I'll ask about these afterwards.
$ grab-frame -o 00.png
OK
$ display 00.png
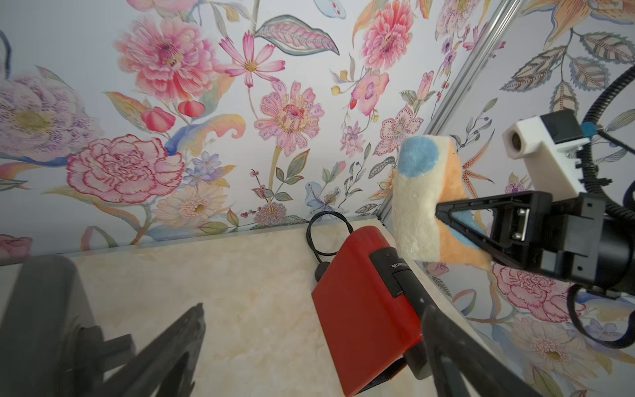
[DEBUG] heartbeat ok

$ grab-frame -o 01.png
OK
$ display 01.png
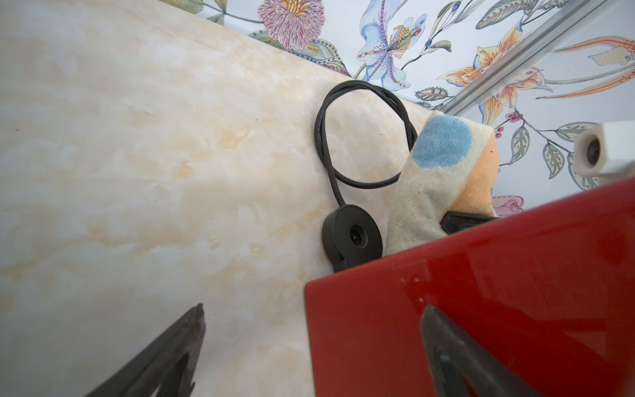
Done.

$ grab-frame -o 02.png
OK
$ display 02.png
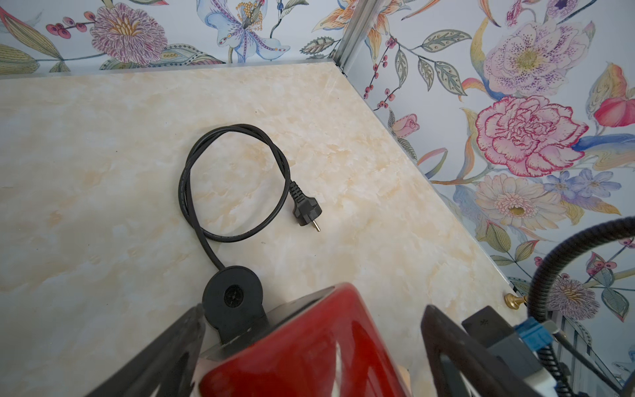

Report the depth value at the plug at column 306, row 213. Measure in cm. Approximately 30.4 centimeters
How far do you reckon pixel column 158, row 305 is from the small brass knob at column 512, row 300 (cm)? Approximately 54.5 centimeters
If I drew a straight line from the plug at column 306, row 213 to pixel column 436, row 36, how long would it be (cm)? Approximately 44.6 centimeters
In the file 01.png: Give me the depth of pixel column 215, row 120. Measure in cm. Approximately 19.7 centimeters
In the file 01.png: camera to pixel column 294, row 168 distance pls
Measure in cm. Approximately 22.1 centimeters
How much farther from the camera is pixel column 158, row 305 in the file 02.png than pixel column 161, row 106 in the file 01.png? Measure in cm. 4.0 centimeters
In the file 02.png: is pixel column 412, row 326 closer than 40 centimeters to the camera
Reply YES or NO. YES
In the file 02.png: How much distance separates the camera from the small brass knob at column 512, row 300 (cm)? Approximately 39.8 centimeters
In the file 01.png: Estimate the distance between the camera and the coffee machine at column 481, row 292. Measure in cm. Approximately 8.1 centimeters
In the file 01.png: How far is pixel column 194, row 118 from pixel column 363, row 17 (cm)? Approximately 28.8 centimeters
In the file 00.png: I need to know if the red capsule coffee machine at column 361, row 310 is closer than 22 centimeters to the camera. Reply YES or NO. NO
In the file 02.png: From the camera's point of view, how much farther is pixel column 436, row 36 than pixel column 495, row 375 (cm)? Approximately 39.3 centimeters
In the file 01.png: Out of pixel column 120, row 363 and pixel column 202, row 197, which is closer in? Pixel column 120, row 363
